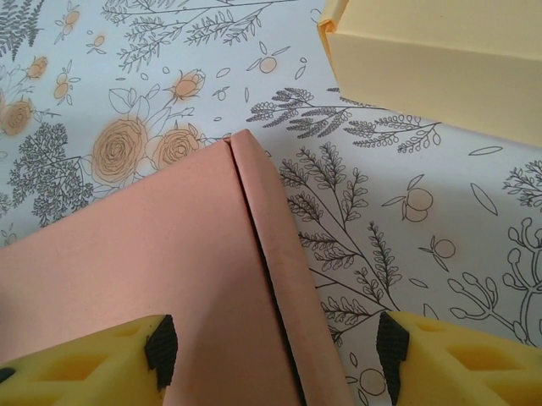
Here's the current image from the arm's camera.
the spot at (439, 100) vs the spot at (127, 327) closest = the spot at (127, 327)
the spot at (69, 95) z-depth = 21.8 cm
greater camera distance (the spot at (479, 200), the spot at (240, 309)) = the spot at (479, 200)
the spot at (420, 171) depth estimate = 13.0 cm
